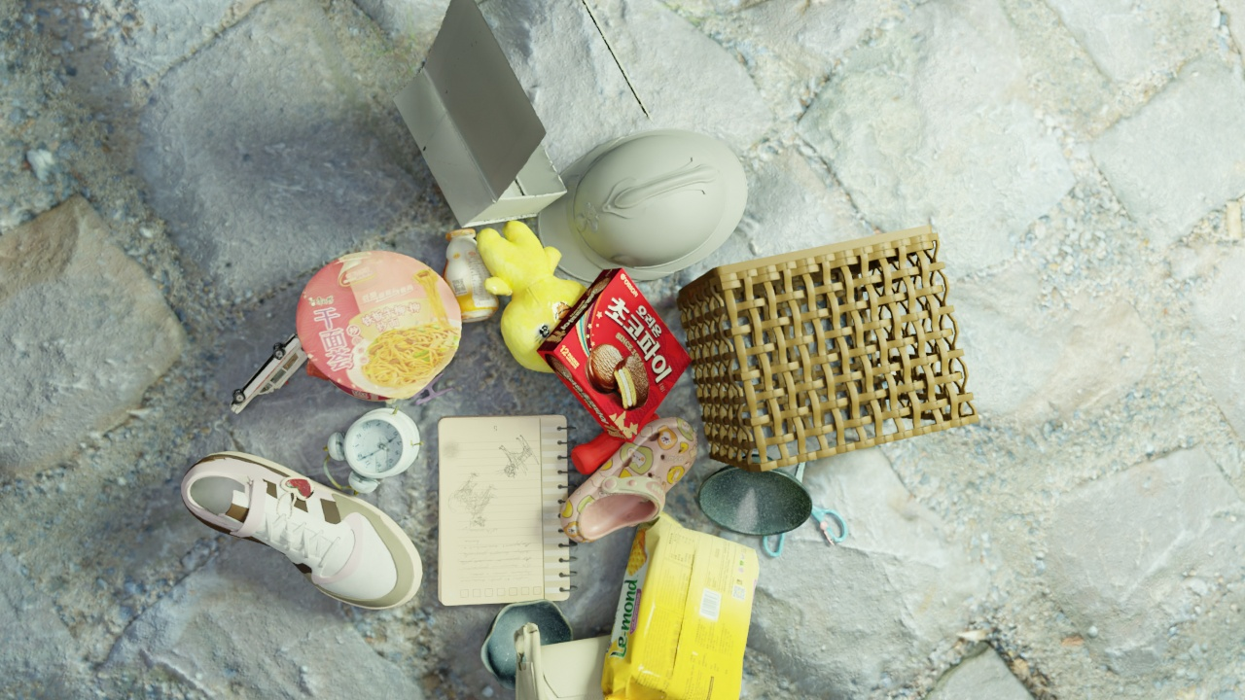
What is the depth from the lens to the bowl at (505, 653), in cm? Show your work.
Edge pixels: (485, 666), (557, 606)
Actual span across the view ≈ 11.1 cm
Apparent span = √((557 - 485)² + (666 - 606)²) = 94 px
Focal length ≈ 890 px
Distance = focal length · actual span / apparent span = 890 · 11.1 / 94 = 105.1 cm
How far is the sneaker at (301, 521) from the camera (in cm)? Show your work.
Edge pixels: (187, 470), (420, 586)
Actual span across the view ≈ 29.3 cm
Apparent span = √((420 - 187)² + (586 - 470)²) = 260 px
Distance = focal length · actual span / apparent span = 890 · 29.3 / 260 = 100.3 cm
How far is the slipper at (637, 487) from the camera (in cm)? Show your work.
Edge pixels: (570, 540), (693, 429)
Actual span across the view ≈ 19.5 cm
Apparent span = √((693 - 570)² + (540 - 429)²) = 166 px
Distance = focal length · actual span / apparent span = 890 · 19.5 / 166 = 104.5 cm
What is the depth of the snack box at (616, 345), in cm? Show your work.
Edge pixels: (575, 304), (660, 404)
Actual span across the view ≈ 15.3 cm
Apparent span = √((660 - 575)² + (404 - 304)²) = 131 px
Distance = focal length · actual span / apparent span = 890 · 15.3 / 131 = 103.9 cm
